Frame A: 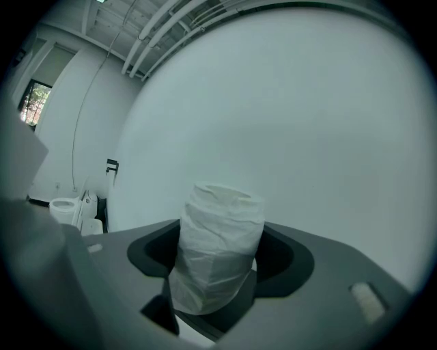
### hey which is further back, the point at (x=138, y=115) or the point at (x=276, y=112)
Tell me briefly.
Looks like the point at (x=138, y=115).

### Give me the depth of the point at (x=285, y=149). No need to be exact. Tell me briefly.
11 cm.

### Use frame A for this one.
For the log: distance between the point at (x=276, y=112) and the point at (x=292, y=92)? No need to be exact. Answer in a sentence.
It comes to 5 cm.

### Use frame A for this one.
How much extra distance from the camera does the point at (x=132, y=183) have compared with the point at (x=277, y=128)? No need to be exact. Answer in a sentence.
My estimate is 25 cm.

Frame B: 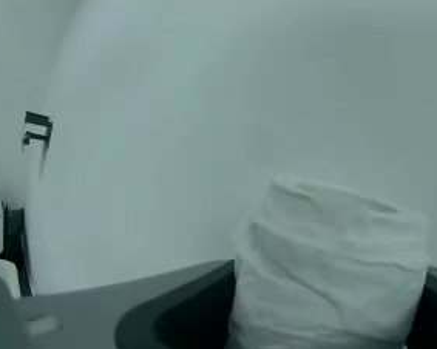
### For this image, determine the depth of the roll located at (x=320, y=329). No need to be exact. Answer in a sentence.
It's 6 cm away.

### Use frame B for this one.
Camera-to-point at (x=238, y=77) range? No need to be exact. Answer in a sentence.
The point at (x=238, y=77) sits about 19 cm away.

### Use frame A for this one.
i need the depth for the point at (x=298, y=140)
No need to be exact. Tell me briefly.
Looks like 10 cm.

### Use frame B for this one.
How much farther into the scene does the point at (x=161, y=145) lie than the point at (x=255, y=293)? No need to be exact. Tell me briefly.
19 cm farther.

